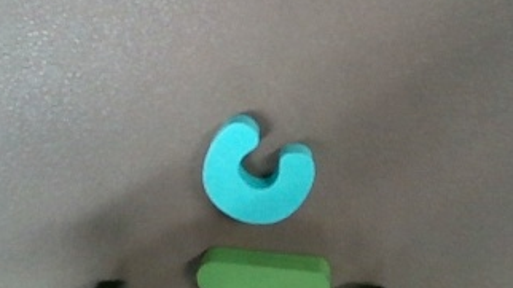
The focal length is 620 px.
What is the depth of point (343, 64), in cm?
14.5
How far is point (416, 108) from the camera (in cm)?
14.7
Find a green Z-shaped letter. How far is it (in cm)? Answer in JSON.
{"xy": [254, 285], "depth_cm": 14.7}
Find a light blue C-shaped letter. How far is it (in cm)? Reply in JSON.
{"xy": [254, 201], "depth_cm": 14.0}
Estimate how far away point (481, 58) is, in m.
0.14
